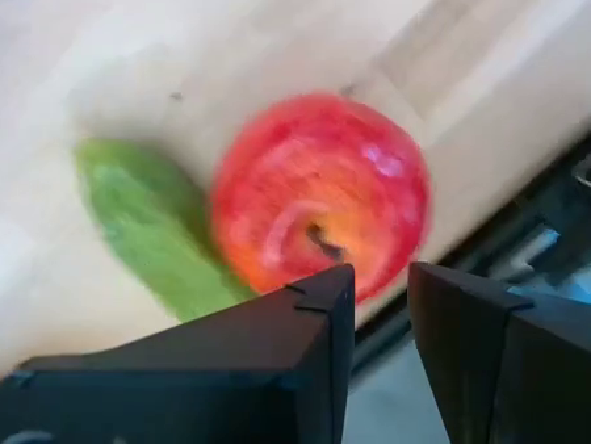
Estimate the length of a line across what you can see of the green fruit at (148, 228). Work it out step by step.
Physical size ~ 4.6 cm
Endpoints: (110, 249), (205, 200)
Apparent size = sqrt((205 - 110)**2 + (249 - 200)**2) = 107 px
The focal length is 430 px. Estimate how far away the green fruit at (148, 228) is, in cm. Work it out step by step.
Depth = focal length * physical size / apparent size = 430 * 4.6 / 107 = 18.5 cm
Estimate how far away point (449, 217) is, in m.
0.233
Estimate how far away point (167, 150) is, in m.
0.200
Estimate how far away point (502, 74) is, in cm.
20.5
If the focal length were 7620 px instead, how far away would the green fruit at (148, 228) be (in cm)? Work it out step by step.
Depth = focal length * physical size / apparent size = 7620 * 4.6 / 107 = 327.6 cm
